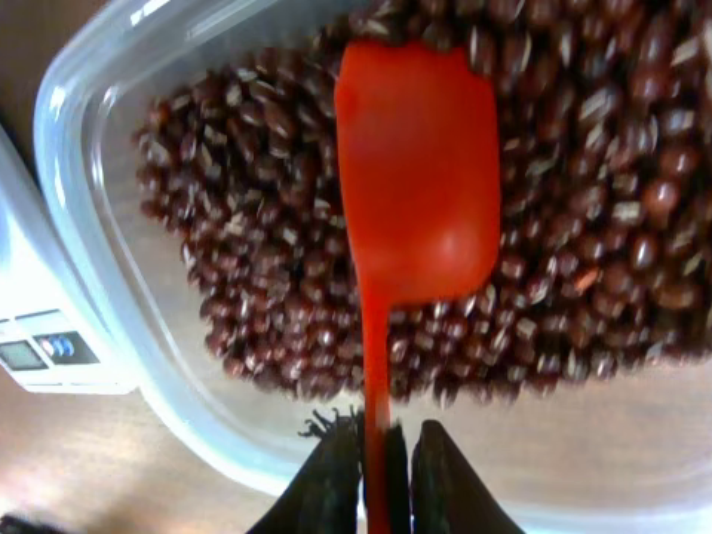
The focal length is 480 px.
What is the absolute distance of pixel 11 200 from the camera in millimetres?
257

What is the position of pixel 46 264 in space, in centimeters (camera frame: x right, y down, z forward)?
(-16.3, -0.1, 26.5)

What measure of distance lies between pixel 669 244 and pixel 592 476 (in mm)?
115

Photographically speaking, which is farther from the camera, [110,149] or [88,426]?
[88,426]

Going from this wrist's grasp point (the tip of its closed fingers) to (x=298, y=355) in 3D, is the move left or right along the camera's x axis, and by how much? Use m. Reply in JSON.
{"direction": "left", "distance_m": 0.023}

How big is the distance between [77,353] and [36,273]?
0.181 feet

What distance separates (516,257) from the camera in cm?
10.2

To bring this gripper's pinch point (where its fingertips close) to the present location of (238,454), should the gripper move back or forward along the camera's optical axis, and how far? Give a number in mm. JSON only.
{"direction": "forward", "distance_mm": 40}

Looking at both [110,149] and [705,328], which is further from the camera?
[110,149]

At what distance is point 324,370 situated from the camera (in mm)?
136

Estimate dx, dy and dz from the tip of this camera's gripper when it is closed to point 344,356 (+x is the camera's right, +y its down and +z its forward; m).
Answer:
(-0.010, -0.011, 0.035)

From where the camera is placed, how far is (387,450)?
85mm

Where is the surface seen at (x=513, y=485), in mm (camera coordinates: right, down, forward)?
(63, 87, 186)

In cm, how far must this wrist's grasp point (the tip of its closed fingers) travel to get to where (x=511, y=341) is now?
3.7

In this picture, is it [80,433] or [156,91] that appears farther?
[80,433]

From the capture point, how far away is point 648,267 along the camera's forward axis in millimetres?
90

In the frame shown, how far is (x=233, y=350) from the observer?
14.7 centimetres

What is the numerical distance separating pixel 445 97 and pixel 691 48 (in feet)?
0.124

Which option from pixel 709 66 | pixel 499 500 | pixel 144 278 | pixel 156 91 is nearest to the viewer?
pixel 709 66

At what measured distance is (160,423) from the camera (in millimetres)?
323

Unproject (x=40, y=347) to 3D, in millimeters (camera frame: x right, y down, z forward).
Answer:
(-202, 52, 323)

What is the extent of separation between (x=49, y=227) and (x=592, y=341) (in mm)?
275

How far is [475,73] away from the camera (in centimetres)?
8.3

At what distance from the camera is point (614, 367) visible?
4.00 inches

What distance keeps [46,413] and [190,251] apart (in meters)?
0.378

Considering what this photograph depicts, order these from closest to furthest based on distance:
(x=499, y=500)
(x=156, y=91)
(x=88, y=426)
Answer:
(x=156, y=91)
(x=499, y=500)
(x=88, y=426)

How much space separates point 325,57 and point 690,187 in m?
0.072
